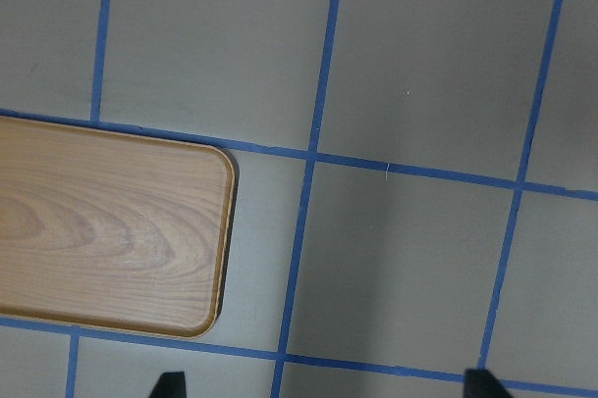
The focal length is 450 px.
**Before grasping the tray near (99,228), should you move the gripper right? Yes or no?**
no

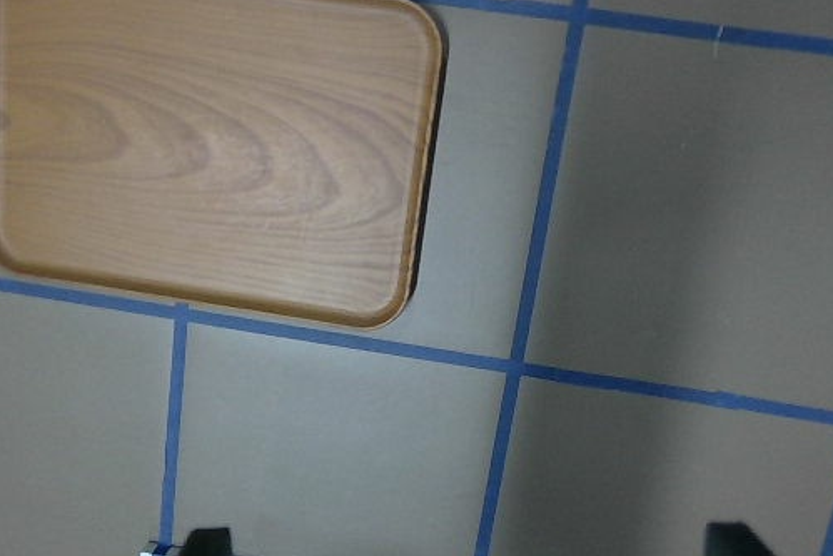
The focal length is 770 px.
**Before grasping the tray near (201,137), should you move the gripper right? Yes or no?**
no

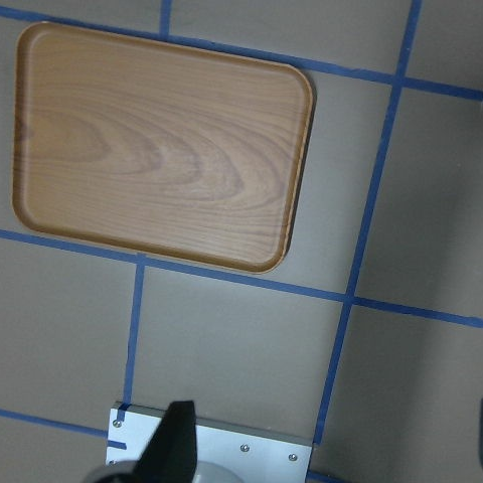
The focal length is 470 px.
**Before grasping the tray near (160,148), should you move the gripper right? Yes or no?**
no

